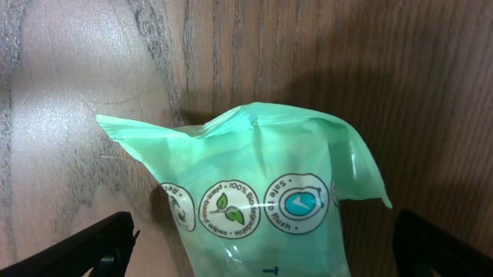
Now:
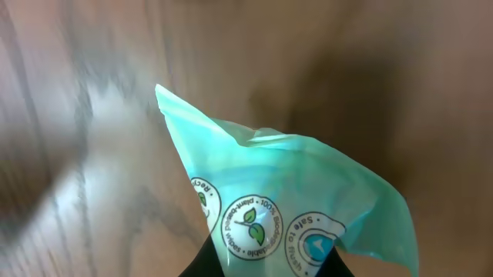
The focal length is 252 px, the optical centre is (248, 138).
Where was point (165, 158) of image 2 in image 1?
[150, 103]
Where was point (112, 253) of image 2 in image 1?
[41, 224]
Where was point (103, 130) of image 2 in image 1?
[53, 25]
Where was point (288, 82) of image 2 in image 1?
[390, 29]
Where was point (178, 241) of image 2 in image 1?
[144, 232]
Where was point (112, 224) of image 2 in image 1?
[48, 183]
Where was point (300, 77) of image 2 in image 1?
[412, 25]
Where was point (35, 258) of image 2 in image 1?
out of view
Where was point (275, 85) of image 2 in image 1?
[367, 26]
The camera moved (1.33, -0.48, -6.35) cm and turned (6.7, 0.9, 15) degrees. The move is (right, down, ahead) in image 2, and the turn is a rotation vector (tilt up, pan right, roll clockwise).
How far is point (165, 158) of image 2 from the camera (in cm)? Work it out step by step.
Match in image 1: (150, 103)
Lens distortion: small
Without the rotation = (150, 103) rotated by (-6.7, -0.9, -15) degrees = (144, 159)
Shift in x = 144 - 165 = -21 px
Pixels from centre = 144 - 248 = -104 px
Depth = (focal length * move right - pixels from centre * move ahead) / shift = (252 * 1.33 - (-104) * (-6.35)) / (-21) = (335.16 - 660.4) / (-21) = -325.24 / (-21) = 15.5 cm
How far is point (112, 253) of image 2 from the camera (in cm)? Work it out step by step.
Match in image 1: (41, 224)
Lens distortion: small
Without the rotation = (41, 224) rotated by (-6.7, -0.9, -15) degrees = (57, 316)
Shift in y = 316 - 253 = 63 px
Pixels from centre = 316 - 138 = 178 px
Depth = (focal length * move down - pixels from centre * move ahead) / shift = (252 * (-0.48) - 178 * (-6.35)) / 63 = (-120.96 - (-1130.3)) / 63 = 1009.34 / 63 = 16.0 cm
